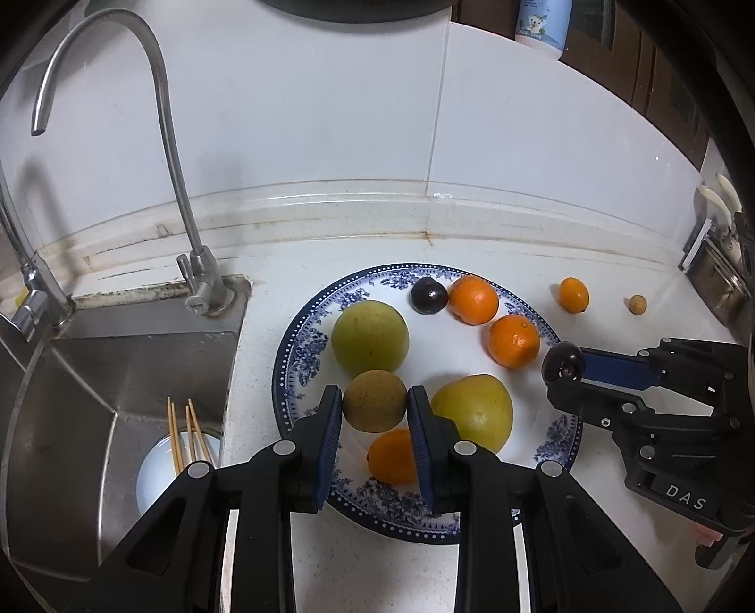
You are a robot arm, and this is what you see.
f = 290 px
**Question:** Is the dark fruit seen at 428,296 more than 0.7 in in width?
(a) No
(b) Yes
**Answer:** (b) Yes

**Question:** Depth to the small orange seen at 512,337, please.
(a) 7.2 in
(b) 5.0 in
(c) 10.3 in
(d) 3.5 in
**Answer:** (a) 7.2 in

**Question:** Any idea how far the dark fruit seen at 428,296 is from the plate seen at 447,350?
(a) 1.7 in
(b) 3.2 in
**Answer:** (a) 1.7 in

